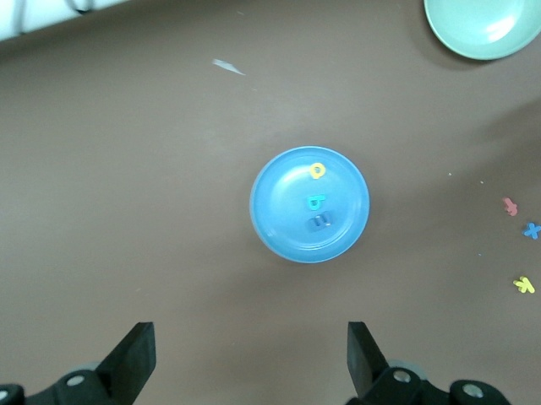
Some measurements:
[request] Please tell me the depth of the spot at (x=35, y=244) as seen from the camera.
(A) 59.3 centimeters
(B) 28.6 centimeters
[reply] (A) 59.3 centimeters
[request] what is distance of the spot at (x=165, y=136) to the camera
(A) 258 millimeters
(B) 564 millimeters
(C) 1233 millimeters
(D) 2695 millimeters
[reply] (B) 564 millimeters
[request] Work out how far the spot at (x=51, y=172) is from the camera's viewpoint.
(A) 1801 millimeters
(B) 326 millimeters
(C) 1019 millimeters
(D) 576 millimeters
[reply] (D) 576 millimeters
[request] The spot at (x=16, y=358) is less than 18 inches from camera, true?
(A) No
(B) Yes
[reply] (A) No
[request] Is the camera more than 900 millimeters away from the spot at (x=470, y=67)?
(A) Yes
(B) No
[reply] (B) No
